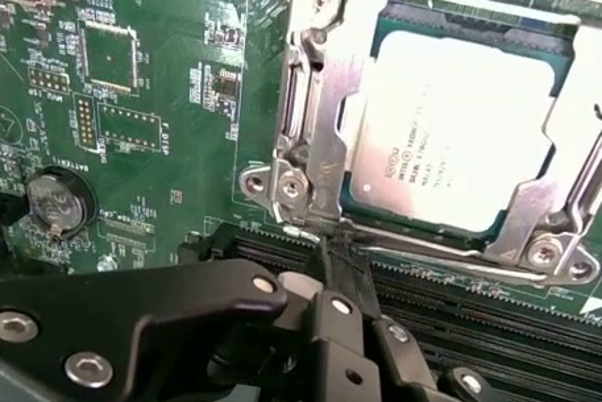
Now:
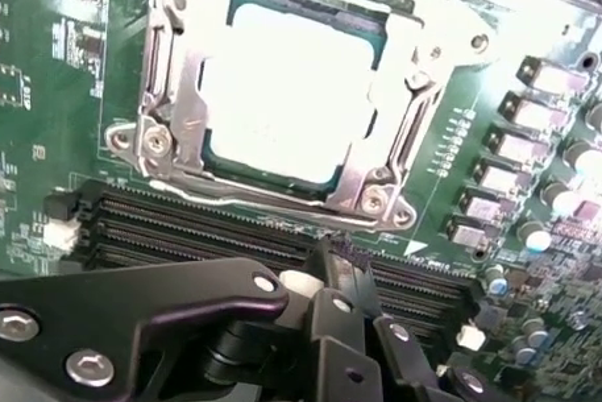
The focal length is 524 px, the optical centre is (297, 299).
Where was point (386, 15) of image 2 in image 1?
[574, 27]
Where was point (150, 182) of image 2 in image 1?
[284, 227]
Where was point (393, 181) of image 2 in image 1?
[571, 228]
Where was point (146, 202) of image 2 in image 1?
[280, 248]
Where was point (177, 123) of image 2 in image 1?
[313, 166]
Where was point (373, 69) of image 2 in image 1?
[552, 95]
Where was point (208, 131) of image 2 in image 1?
[348, 174]
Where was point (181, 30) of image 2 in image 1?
[320, 66]
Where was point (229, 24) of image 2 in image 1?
[374, 55]
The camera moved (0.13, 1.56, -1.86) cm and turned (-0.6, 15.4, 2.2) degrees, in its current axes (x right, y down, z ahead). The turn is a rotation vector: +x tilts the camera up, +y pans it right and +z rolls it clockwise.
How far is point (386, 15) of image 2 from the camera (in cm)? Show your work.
Same point in image 1: (574, 27)
Lens distortion: small
With the camera's turn undone = (574, 27) rotated by (0.6, -15.4, -2.2) degrees = (404, 39)
Disparity in y = 39 - 15 = 24 px
Pixels from centre = 39 - 299 = -260 px
Depth = (focal length × move down - pixels from centre × move ahead) / disparity = (524 × 1.56 - (-260) × (-1.86)) / 24 = (817.44 - 483.6) / 24 = 333.84 / 24 = 13.9 cm
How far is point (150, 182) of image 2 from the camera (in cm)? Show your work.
Same point in image 1: (284, 227)
Lens distortion: small
With the camera's turn undone = (284, 227) rotated by (0.6, -15.4, -2.2) degrees = (135, 221)
Disparity in y = 221 - 182 = 39 px
Pixels from centre = 221 - 299 = -78 px
Depth = (focal length × move down - pixels from centre × move ahead) / disparity = (524 × 1.56 - (-78) × (-1.86)) / 39 = (817.44 - 145.08) / 39 = 672.36 / 39 = 17.2 cm
